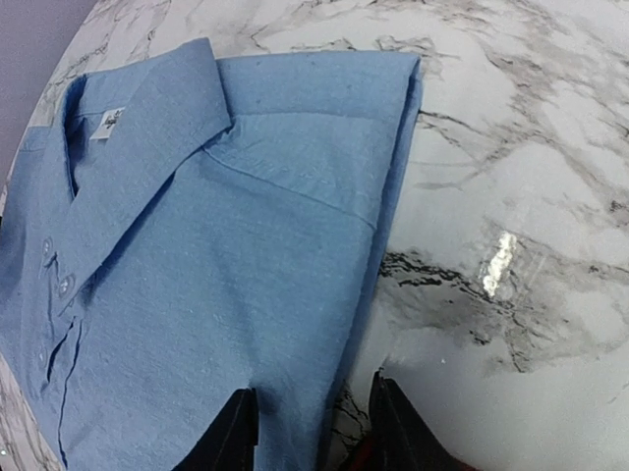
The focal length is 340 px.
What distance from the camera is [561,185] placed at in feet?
0.282

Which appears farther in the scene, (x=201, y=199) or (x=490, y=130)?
(x=201, y=199)

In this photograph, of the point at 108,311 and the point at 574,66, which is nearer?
the point at 574,66

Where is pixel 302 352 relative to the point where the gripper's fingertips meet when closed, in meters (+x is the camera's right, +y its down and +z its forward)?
(-0.003, -0.013, 0.011)

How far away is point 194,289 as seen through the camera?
12.4cm

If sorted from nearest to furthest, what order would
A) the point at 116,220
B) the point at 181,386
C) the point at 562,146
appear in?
1. the point at 562,146
2. the point at 181,386
3. the point at 116,220

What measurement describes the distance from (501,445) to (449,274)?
58 mm

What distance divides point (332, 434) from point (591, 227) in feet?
0.355

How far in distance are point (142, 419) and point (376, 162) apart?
0.469 ft

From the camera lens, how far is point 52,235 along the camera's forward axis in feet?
0.570

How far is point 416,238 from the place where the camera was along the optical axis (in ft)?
0.341

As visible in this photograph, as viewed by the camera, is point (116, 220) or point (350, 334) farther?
point (116, 220)

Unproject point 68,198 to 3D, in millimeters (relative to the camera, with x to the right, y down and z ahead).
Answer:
(-143, -21, 168)

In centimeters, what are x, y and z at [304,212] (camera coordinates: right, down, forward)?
(-0.1, -0.7, 11.5)

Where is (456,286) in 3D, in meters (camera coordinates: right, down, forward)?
(0.046, 0.016, 0.096)

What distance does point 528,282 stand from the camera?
8.6 centimetres

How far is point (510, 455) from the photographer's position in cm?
7.6

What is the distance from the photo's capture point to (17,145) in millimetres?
345

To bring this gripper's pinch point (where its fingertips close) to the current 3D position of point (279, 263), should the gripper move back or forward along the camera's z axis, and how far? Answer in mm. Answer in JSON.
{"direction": "forward", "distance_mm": 20}

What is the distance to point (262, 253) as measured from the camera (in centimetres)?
11.7

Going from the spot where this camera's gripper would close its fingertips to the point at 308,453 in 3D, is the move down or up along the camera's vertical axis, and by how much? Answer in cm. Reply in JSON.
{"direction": "down", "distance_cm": 2.4}

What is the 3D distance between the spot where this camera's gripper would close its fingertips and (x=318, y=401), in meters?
0.008

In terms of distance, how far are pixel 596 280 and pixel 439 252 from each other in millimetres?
53

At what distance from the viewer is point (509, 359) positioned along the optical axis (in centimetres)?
8.4

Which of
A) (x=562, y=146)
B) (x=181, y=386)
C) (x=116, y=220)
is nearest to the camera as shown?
(x=562, y=146)

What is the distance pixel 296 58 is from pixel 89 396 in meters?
0.194

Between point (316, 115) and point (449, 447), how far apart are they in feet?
0.405
